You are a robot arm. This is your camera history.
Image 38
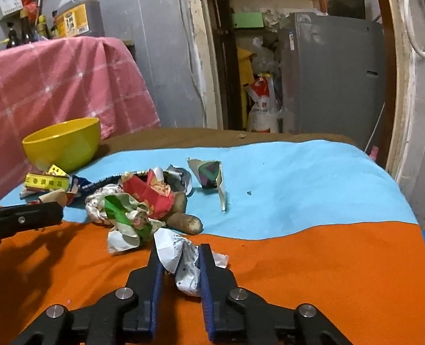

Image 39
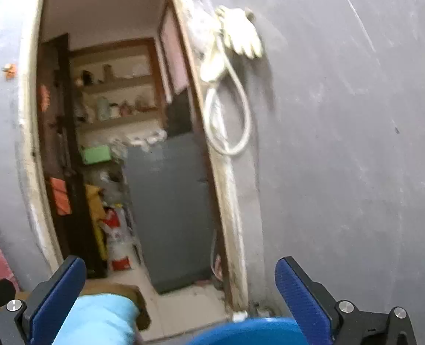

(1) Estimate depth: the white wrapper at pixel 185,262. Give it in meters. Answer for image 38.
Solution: 0.110 meters
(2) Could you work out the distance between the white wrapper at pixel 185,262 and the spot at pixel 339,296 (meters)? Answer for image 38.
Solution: 0.085 meters
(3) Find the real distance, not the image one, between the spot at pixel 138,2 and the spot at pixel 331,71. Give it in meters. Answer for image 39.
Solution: 1.878 meters
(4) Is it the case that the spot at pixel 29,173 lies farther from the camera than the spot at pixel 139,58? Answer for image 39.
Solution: No
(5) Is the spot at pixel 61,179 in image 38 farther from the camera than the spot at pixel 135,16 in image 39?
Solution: No
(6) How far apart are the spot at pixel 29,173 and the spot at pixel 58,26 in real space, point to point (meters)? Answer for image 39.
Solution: 1.663 meters
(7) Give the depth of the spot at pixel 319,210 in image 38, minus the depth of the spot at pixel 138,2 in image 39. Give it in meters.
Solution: -1.353 meters
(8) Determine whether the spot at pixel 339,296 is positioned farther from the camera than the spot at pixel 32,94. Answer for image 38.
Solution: No
